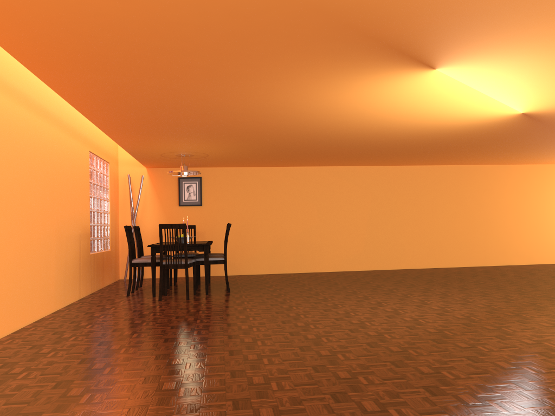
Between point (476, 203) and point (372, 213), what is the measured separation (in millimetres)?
1827

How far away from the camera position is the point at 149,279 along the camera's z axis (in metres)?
7.30

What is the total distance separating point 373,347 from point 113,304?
300 centimetres

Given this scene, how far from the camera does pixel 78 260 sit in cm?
525

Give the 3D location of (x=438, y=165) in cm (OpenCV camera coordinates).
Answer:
(270, -71, 806)

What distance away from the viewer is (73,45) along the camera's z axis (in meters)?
2.53

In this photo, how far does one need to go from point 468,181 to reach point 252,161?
376cm

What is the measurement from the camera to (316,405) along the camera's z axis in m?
1.95

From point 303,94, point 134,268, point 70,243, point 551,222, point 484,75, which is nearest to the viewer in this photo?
point 484,75

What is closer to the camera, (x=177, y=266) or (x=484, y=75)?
(x=484, y=75)

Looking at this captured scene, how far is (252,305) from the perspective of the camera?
454cm

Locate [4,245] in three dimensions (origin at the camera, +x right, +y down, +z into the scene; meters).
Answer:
(-1.97, 0.27, 3.45)

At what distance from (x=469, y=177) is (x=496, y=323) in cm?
512

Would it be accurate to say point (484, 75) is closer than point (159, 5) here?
No

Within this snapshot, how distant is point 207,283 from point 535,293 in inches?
135

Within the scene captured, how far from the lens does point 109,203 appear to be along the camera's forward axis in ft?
22.4

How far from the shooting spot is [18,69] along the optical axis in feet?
12.4

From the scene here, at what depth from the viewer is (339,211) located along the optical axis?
308 inches

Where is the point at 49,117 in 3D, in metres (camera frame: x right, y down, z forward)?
(-2.10, -0.84, 4.43)

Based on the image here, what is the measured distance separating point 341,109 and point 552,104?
1796 millimetres

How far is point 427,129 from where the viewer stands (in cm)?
501

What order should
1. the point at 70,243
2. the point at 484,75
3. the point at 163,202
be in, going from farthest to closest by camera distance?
the point at 163,202 → the point at 70,243 → the point at 484,75

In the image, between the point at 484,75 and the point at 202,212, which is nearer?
the point at 484,75
